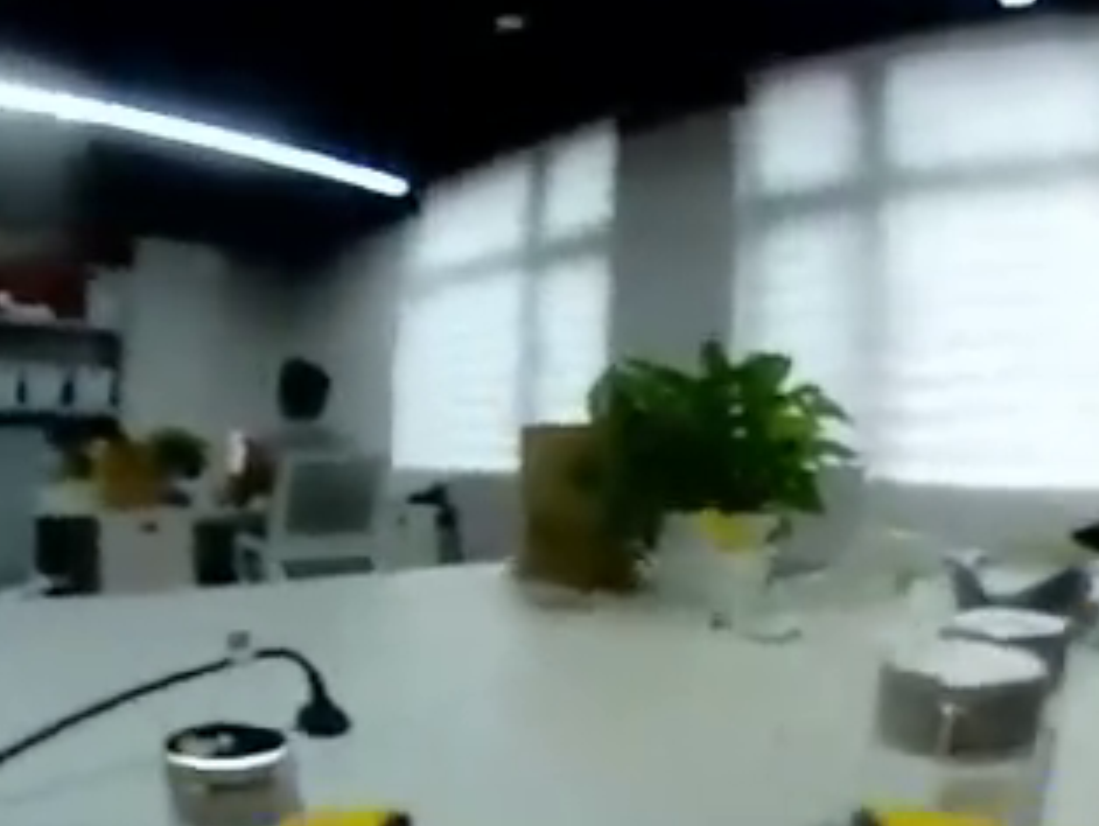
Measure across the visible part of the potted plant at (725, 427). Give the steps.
Real span ≈ 33.5 cm
Opposite edges: (609, 530), (790, 371)
Span in the image = √((790 − 609)² + (530 − 371)²) = 241 px
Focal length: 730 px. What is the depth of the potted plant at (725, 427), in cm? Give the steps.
Depth = focal length × real span ÷ span in the image = 730 × 33.5 ÷ 241 = 101.5 cm
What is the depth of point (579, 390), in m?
3.37
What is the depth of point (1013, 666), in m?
0.20
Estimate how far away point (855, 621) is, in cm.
90.0
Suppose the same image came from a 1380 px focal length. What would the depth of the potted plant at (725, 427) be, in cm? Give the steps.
Depth = focal length × real span ÷ span in the image = 1380 × 33.5 ÷ 241 = 191.8 cm
